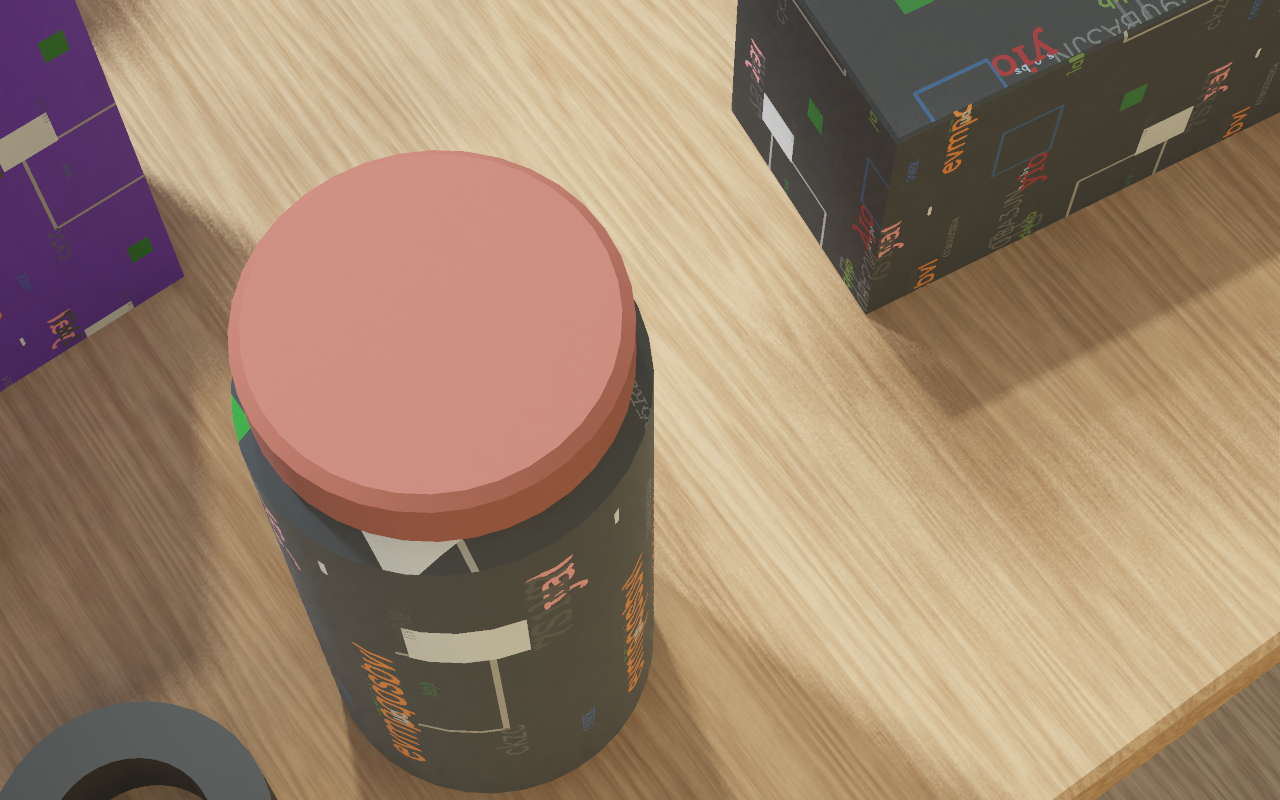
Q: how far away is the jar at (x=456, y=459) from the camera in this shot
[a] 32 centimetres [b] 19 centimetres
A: [a] 32 centimetres
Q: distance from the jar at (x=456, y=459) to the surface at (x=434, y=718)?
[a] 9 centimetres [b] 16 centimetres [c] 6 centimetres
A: [a] 9 centimetres
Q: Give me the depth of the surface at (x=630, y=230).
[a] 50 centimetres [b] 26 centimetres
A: [a] 50 centimetres
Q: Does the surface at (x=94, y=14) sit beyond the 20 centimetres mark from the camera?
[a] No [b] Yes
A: [b] Yes
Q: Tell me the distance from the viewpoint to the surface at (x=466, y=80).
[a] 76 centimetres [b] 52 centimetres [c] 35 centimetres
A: [b] 52 centimetres
